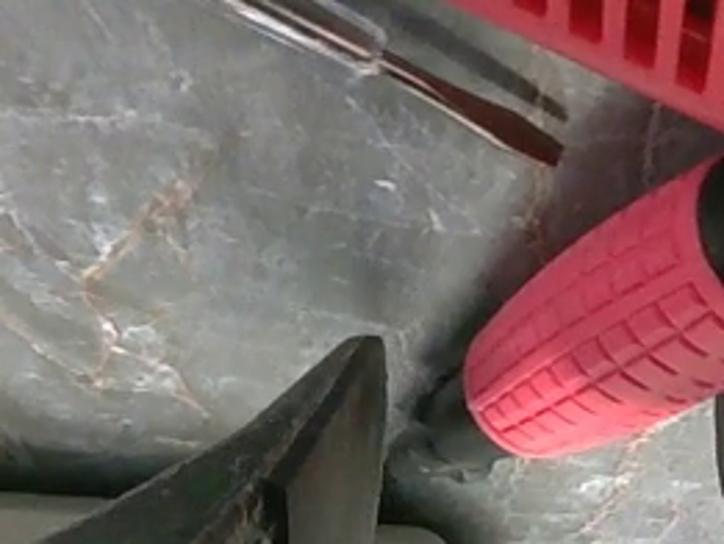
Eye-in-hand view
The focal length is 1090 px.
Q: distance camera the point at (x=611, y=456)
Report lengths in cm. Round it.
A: Its depth is about 18 cm.
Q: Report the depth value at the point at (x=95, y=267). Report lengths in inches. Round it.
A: Looks like 6 in.
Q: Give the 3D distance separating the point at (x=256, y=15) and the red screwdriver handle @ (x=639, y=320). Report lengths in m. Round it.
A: approx 0.05 m
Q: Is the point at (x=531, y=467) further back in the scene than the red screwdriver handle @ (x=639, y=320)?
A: Yes.
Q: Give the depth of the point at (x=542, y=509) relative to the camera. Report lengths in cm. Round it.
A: Its depth is about 20 cm.
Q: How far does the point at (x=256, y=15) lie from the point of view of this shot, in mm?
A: Estimated at 111 mm.
